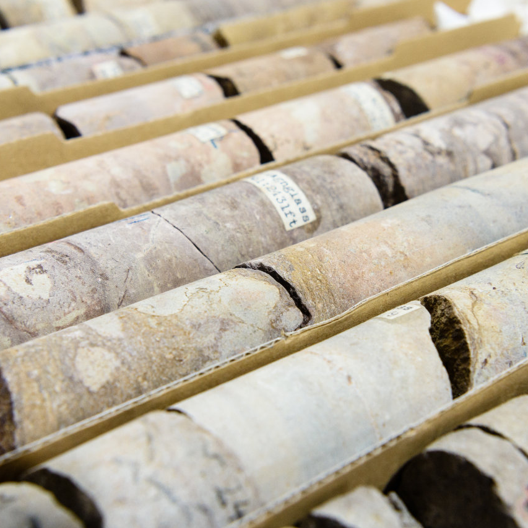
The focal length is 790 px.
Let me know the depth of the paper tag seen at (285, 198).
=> 12.0 in
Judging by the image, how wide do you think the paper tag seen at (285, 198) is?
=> 0.5 in
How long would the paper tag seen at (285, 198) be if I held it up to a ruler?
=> 1.1 in
